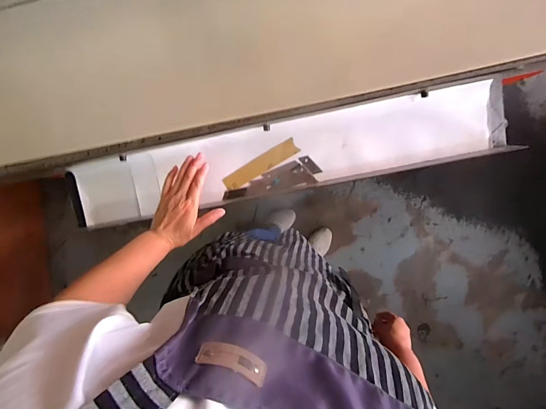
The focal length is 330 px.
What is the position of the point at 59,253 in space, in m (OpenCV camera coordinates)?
(-0.982, 0.227, 1.504)

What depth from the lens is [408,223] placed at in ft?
4.544

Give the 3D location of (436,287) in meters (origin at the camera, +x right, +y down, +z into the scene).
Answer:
(0.691, 0.350, 1.380)

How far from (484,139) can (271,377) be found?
0.561 m

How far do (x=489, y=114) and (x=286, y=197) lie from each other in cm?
93.5

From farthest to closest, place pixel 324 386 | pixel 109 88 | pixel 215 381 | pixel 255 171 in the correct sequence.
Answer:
pixel 109 88 → pixel 255 171 → pixel 324 386 → pixel 215 381

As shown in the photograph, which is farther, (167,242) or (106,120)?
(106,120)

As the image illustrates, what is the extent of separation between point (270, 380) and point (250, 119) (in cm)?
41.0

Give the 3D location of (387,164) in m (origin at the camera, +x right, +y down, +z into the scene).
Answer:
(0.210, -0.075, 0.602)

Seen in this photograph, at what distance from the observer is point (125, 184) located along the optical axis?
25.35 inches

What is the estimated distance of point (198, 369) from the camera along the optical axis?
0.237 m

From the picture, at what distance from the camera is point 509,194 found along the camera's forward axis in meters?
1.337

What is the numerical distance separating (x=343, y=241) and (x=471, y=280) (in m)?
0.557

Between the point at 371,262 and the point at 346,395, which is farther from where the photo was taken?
the point at 371,262

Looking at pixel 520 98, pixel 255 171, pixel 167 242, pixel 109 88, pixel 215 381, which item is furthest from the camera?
pixel 520 98

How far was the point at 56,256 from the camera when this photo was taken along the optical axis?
1.498m

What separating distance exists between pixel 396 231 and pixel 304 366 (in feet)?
4.004

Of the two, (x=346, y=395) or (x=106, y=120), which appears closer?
(x=346, y=395)

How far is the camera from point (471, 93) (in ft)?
1.873

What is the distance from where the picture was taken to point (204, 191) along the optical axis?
67.7 cm

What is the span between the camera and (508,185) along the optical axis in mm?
1330

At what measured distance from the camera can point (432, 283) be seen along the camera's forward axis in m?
1.384

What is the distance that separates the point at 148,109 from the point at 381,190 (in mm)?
982
